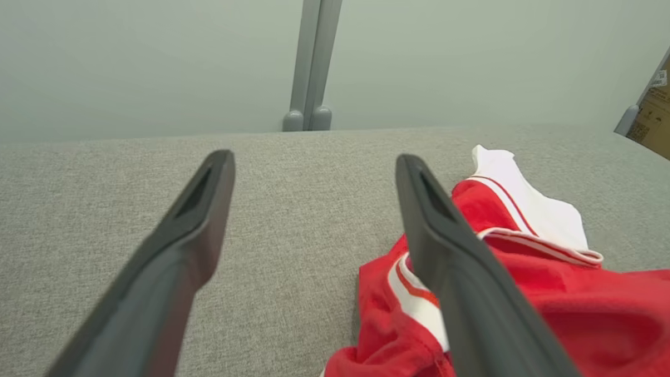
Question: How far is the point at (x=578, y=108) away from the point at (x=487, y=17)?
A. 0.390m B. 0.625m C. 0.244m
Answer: A.

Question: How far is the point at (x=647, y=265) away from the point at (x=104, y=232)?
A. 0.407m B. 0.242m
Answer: A.

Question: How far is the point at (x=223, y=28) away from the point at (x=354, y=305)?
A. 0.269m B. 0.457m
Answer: B.

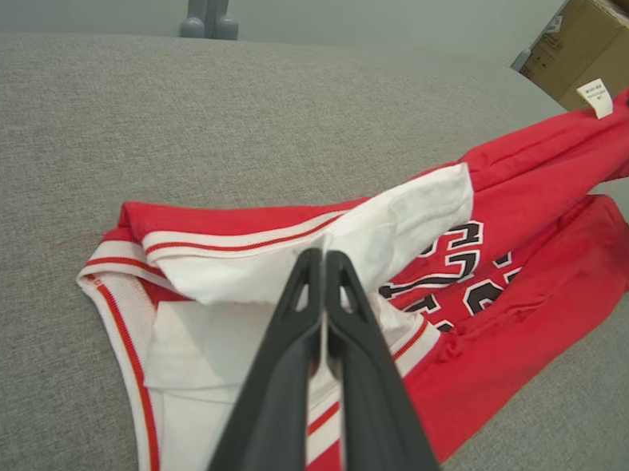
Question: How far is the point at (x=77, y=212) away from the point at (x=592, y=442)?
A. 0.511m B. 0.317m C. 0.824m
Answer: B.

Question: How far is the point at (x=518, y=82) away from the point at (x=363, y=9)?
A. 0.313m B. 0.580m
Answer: A.

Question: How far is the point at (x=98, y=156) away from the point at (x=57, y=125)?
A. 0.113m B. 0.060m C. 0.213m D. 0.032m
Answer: D.

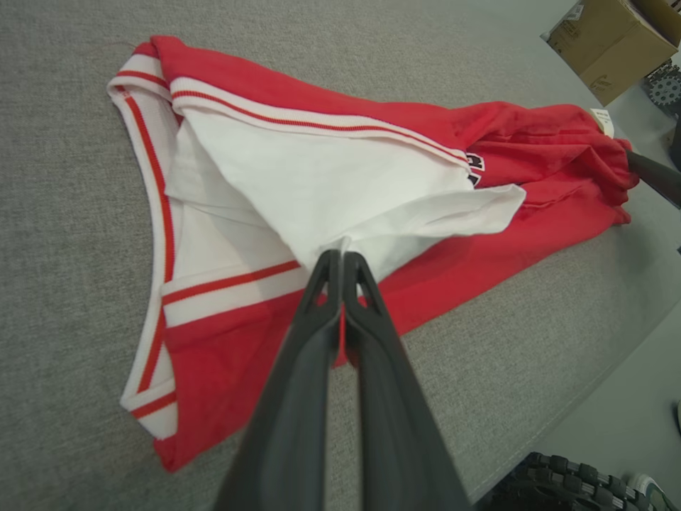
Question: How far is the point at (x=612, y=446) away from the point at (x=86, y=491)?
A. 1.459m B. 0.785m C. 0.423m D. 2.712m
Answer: B.

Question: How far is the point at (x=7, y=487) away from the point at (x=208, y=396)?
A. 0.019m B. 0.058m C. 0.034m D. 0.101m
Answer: B.

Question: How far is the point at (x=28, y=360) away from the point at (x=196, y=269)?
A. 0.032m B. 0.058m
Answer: B.

